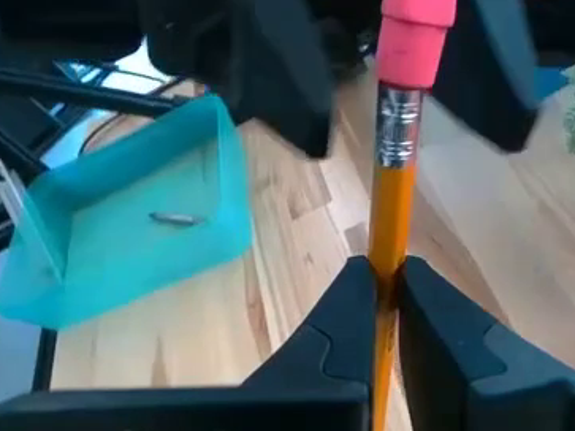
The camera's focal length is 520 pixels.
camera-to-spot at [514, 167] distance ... 16 inches.
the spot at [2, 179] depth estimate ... 24 inches.
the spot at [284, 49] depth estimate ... 4 inches.
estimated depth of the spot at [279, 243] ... 19 inches.
